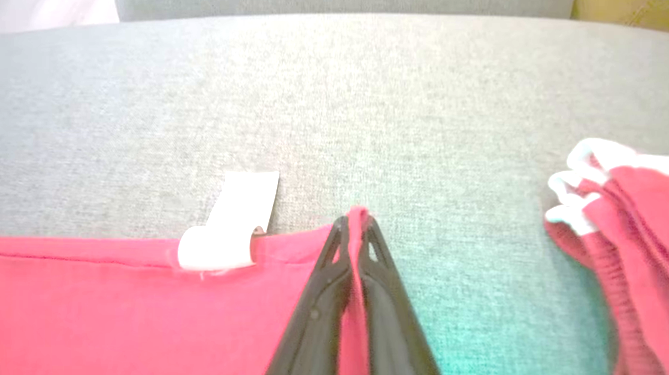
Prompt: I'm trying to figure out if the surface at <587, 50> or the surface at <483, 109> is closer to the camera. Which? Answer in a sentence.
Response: For the surface at <587, 50> versus the surface at <483, 109>, closer to the camera is the surface at <483, 109>.

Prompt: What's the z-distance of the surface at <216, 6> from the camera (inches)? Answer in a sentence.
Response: The surface at <216, 6> has a depth from the camera of 13.0 in.

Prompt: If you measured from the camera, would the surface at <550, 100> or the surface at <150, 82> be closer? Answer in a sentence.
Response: In this photo, of the surface at <550, 100> and the surface at <150, 82>, the one closer to the camera is the surface at <550, 100>.

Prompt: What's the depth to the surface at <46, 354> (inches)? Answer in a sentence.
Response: The surface at <46, 354> lies at roughly 4.2 in from the camera.

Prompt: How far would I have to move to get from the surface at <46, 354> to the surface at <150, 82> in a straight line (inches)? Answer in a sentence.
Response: The distance from the surface at <46, 354> to the surface at <150, 82> is 5.8 in.

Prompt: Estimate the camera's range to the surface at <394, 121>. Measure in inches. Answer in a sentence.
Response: The surface at <394, 121> sits 6.1 in from the camera.

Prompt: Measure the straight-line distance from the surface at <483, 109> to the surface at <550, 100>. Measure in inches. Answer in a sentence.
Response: The surface at <483, 109> and the surface at <550, 100> sit about 1.6 in from each other.

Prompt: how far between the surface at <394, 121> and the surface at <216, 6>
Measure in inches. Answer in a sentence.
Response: The 3D distance between the surface at <394, 121> and the surface at <216, 6> comes to 11.3 in.

